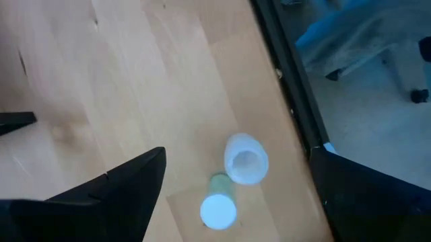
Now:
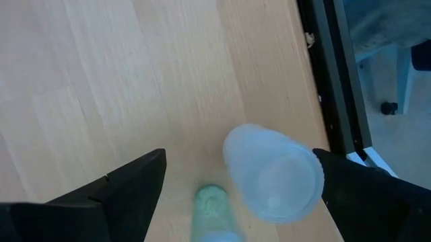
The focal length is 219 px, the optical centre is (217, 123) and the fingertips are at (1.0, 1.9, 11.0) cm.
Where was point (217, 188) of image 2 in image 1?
[224, 175]
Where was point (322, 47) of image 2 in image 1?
[286, 81]
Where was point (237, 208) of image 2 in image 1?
[238, 188]
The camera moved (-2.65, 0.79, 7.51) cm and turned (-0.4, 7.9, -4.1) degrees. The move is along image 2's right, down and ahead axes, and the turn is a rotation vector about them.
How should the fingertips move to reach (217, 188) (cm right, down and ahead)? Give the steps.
In image 1: (224, 175)
Lens distortion: small
With the camera's turn undone = (224, 175) rotated by (0.4, -7.9, 4.1) degrees = (190, 173)
Shift in x = 190 - 217 = -27 px
Pixels from centre = 190 - 217 = -27 px
Depth = (focal length · move right - pixels from centre · move ahead) / shift = (219 · (-2.65) - (-27) · 7.51) / (-27) = (-580.35 - (-202.77)) / (-27) = -377.58 / (-27) = 14.0 cm
Right of the camera = (x - centre x) · depth / focal length = (217 - 217) · 14.0 / 219 = 0.0 cm
Down from the camera = (y - centre y) · depth / focal length = (188 - 123) · 14.0 / 219 = 4.2 cm
From the fingertips = (right, down, depth) - fingertips = (0.0, 4.2, 14.0) - (1.0, 1.9, 11.0) = (-1.0, 2.3, 3.0) cm
Is that point where the fingertips would close? no
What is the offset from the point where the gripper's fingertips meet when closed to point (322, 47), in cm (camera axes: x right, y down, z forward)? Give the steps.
In image 1: (286, 81)
Lens distortion: small
With the camera's turn undone = (286, 81) rotated by (0.4, -7.9, 4.1) degrees = (257, 85)
Shift in x = 257 - 322 = -65 px
Pixels from centre = 257 - 217 = 40 px
Depth = (focal length · move right - pixels from centre · move ahead) / shift = (219 · (-2.65) - 40 · 7.51) / (-65) = (-580.35 - 300.4) / (-65) = -880.75 / (-65) = 13.6 cm
Right of the camera = (x - centre x) · depth / focal length = (322 - 217) · 13.6 / 219 = 6.5 cm
Down from the camera = (y - centre y) · depth / focal length = (47 - 123) · 13.6 / 219 = -4.7 cm
From the fingertips = (right, down, depth) - fingertips = (6.5, -4.7, 13.6) - (1.0, 1.9, 11.0) = (5.5, -6.6, 2.6) cm
Is that point where the fingertips would close? no
